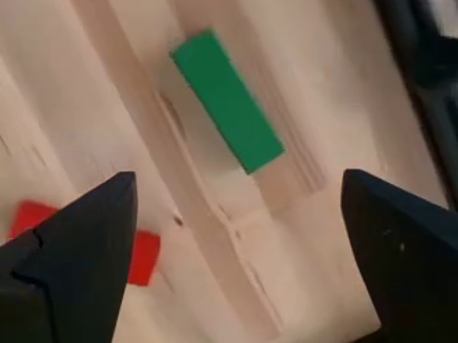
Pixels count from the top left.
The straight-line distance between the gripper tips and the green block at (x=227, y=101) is 12.2 cm.
